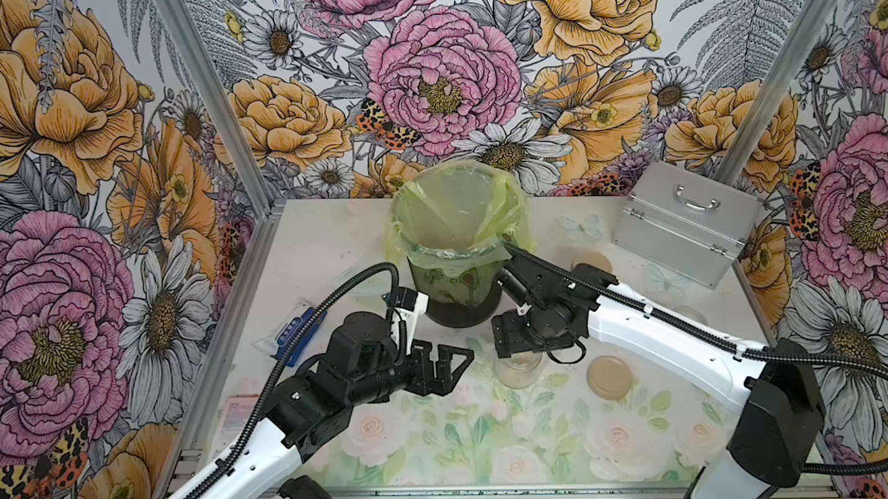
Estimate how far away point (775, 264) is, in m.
1.037
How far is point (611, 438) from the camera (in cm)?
85.5
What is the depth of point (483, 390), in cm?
91.3
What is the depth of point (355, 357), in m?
0.554
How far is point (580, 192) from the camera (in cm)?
127.2
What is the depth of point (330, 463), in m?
0.825
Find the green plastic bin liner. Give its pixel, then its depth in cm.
(459, 218), 94.1 cm
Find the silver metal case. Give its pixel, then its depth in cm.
(693, 225), 98.4 cm
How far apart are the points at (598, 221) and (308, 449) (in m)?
0.894
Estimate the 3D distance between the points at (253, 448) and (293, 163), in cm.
83.6
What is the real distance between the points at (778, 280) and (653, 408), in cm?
42.3
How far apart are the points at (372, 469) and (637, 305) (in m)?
0.558
